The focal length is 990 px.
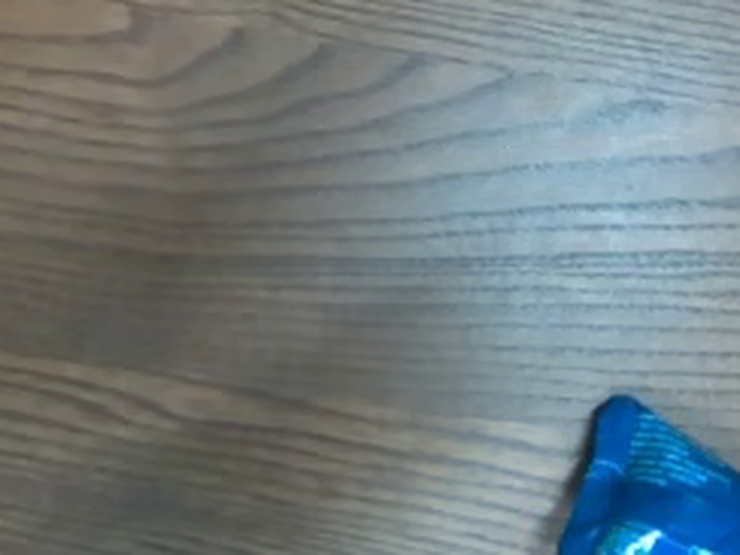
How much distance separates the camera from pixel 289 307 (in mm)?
341

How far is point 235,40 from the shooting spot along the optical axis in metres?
0.337

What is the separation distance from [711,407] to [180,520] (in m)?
0.185

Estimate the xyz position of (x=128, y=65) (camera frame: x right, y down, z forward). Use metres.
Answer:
(-0.083, -0.073, 0.338)

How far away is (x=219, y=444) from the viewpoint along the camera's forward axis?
13.50 inches

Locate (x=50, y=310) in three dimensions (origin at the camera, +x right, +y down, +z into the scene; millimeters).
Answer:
(-108, 11, 341)

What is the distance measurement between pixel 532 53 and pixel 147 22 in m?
0.134

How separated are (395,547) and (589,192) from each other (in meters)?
0.138

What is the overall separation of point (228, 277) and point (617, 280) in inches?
5.25

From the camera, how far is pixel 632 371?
0.341m

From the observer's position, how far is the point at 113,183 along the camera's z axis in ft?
1.114

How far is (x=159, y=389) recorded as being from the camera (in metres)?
0.342

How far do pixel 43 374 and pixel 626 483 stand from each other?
198 millimetres

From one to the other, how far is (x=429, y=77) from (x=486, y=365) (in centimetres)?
10.1

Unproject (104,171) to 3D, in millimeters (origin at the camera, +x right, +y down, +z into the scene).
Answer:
(-90, -37, 339)

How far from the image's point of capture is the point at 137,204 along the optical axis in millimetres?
340

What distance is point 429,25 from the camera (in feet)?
1.104

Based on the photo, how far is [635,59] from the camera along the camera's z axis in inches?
13.23
